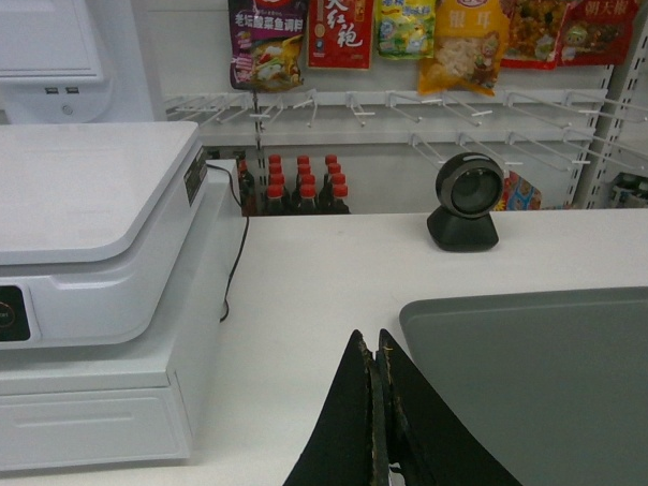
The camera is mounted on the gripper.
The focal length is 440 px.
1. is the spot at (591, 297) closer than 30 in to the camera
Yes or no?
yes
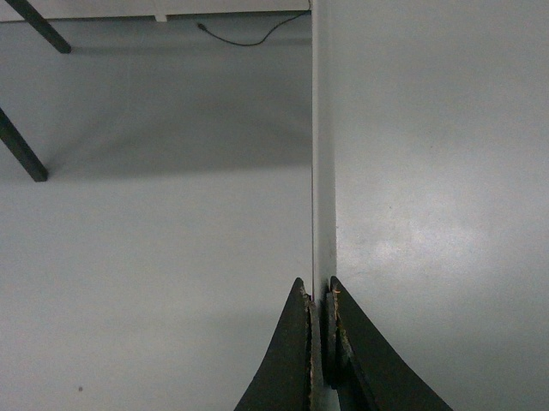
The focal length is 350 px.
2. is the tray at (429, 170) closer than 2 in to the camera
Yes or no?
no
